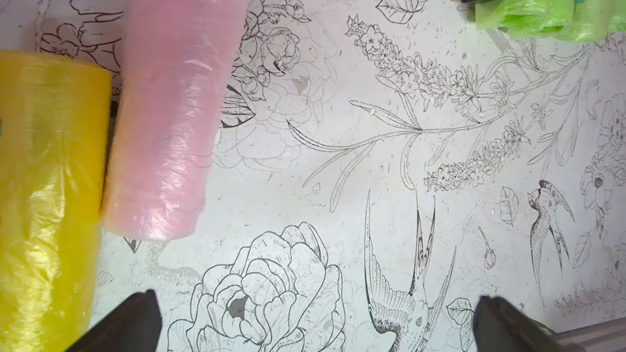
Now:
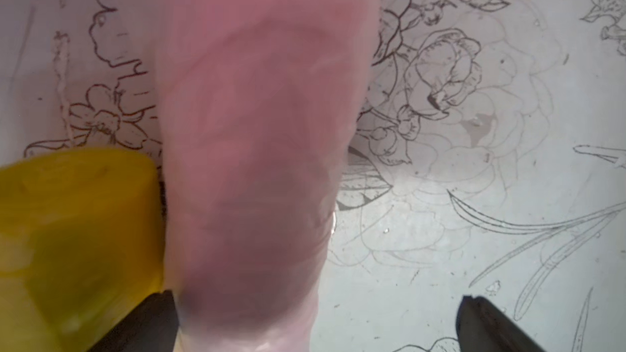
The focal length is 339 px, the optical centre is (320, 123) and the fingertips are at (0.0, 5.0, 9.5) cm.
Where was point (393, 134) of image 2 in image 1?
[255, 81]
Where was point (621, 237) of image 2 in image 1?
[379, 157]
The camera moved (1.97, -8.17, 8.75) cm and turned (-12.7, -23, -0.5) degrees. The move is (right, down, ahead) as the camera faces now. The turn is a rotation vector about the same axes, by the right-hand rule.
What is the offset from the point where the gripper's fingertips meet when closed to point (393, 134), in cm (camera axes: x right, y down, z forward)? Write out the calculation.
Match in image 1: (255, 81)
Lens distortion: small
Corrected for the turn = (255, 81) rotated by (12.7, 23, 0.5) degrees = (395, 0)
Parallax in y = 0 - 134 = -134 px
Pixels from centre = 0 - 123 = -123 px
Depth = (focal length * move down - pixels from centre * move ahead) / parallax = (339 * (-8.17) - (-123) * 8.75) / (-134) = (-2769.63 - (-1076.25)) / (-134) = -1693.38 / (-134) = 12.6 cm
Right of the camera = (x - centre x) * depth / focal length = (393 - 320) * 12.6 / 339 = 2.7 cm
Down from the camera = (y - centre y) * depth / focal length = (134 - 123) * 12.6 / 339 = 0.4 cm
From the fingertips = (right, down, depth) - fingertips = (2.7, 0.4, 12.6) - (0.0, 5.0, 9.5) = (2.7, -4.6, 3.1) cm
Between the fingers? no
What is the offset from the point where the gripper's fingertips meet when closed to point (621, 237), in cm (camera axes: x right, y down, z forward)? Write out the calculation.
Match in image 1: (379, 157)
Lens distortion: small
Corrected for the turn = (379, 157) rotated by (12.7, 23, 0.5) degrees = (540, 81)
Parallax in y = 81 - 237 = -156 px
Pixels from centre = 81 - 123 = -42 px
Depth = (focal length * move down - pixels from centre * move ahead) / parallax = (339 * (-8.17) - (-42) * 8.75) / (-156) = (-2769.63 - (-367.5)) / (-156) = -2402.13 / (-156) = 15.4 cm
Right of the camera ~ 13.8 cm
Down from the camera ~ 4.9 cm
From the fingertips = (right, down, depth) - fingertips = (13.8, 4.9, 15.4) - (0.0, 5.0, 9.5) = (13.8, -0.1, 5.9) cm
Between the fingers? no
